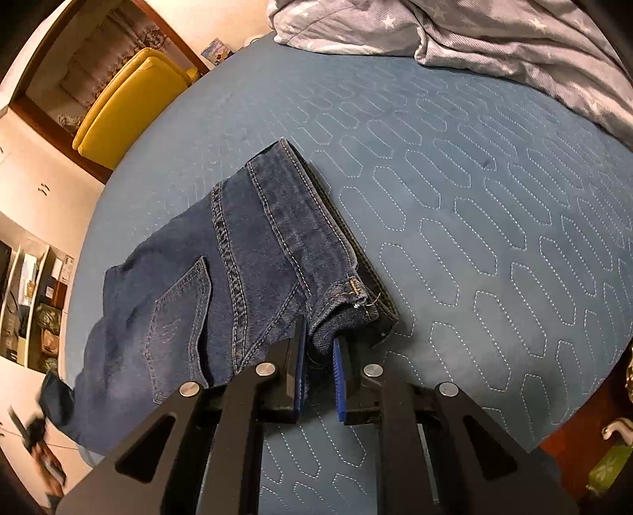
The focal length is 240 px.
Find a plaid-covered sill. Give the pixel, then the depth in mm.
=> This photo doesn't show any plaid-covered sill.
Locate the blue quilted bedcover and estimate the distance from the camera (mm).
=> (454, 206), 154 mm
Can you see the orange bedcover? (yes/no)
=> No.
